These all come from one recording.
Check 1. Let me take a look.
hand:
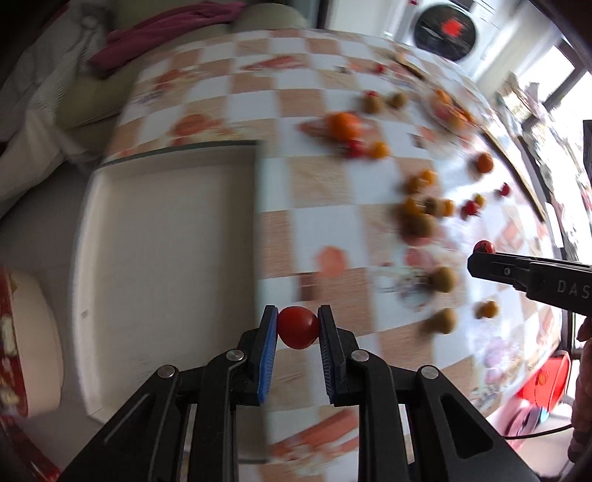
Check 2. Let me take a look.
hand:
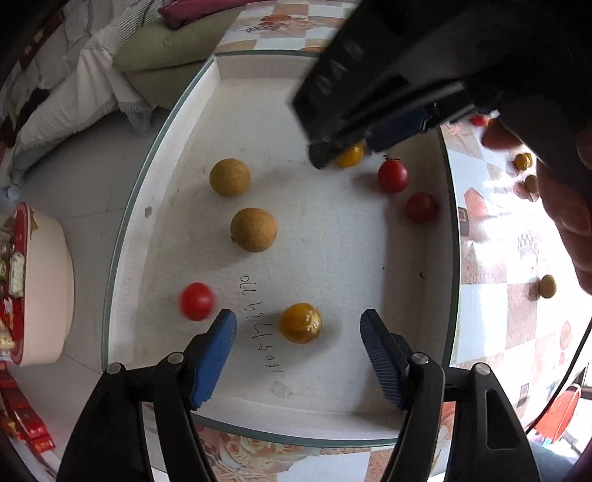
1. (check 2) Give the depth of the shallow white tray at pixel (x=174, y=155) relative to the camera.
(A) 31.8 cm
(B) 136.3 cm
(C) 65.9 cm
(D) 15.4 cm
(D) 15.4 cm
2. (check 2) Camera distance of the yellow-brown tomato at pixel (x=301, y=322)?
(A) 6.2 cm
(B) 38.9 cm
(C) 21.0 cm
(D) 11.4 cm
(D) 11.4 cm
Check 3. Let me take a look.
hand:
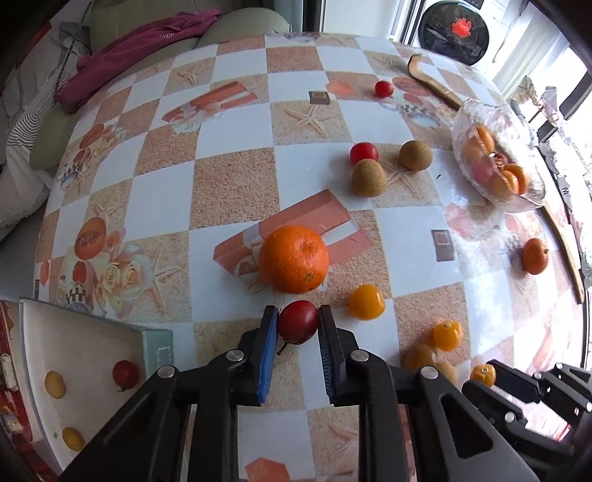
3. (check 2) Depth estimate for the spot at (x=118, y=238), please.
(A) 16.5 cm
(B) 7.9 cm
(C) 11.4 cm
(C) 11.4 cm
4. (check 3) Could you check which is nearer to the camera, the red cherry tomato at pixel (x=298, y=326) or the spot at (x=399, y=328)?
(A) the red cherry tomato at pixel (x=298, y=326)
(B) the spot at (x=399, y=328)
(A) the red cherry tomato at pixel (x=298, y=326)
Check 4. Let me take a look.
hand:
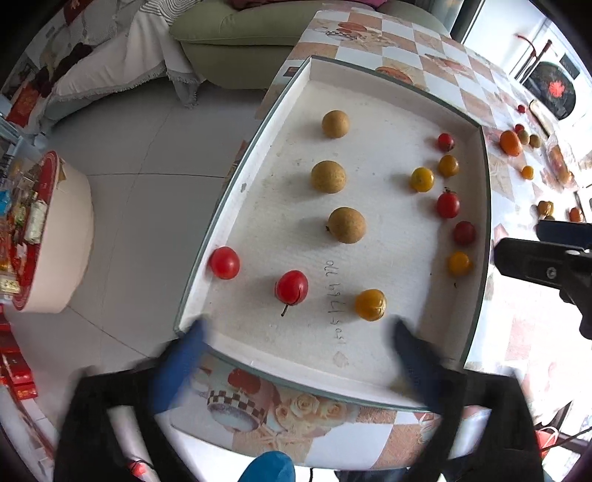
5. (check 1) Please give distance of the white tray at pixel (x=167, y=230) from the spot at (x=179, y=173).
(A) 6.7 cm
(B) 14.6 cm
(A) 6.7 cm
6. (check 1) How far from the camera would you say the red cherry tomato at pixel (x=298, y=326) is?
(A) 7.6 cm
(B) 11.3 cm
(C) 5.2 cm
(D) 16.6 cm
(B) 11.3 cm
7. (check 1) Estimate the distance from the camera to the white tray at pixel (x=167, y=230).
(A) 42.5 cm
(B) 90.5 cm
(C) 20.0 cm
(C) 20.0 cm
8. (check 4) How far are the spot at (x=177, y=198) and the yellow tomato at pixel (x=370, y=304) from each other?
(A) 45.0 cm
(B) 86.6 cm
(B) 86.6 cm
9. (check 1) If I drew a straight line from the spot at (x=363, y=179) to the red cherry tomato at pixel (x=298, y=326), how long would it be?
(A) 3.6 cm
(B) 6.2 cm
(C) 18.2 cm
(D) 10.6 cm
(C) 18.2 cm
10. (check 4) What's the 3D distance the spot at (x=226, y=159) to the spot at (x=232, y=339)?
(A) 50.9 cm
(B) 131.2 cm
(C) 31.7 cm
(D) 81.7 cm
(D) 81.7 cm
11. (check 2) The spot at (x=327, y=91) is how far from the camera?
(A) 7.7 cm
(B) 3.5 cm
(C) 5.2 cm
(C) 5.2 cm
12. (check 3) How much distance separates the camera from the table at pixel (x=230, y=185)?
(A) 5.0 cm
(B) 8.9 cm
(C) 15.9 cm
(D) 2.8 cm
(C) 15.9 cm
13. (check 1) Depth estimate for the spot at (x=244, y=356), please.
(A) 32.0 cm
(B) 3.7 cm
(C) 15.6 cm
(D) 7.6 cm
(D) 7.6 cm
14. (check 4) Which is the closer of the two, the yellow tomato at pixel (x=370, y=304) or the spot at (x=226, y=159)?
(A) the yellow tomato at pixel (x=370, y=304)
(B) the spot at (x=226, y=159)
(A) the yellow tomato at pixel (x=370, y=304)
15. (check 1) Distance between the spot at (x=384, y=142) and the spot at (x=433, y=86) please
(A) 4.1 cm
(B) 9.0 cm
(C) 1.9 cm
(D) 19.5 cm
(D) 19.5 cm
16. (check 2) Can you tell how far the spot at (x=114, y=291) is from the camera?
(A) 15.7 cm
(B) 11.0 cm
(B) 11.0 cm
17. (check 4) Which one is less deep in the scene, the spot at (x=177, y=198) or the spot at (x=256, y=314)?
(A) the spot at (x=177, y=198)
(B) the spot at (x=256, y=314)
(B) the spot at (x=256, y=314)
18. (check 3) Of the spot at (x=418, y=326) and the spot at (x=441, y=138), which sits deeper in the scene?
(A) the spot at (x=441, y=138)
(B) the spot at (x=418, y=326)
(A) the spot at (x=441, y=138)
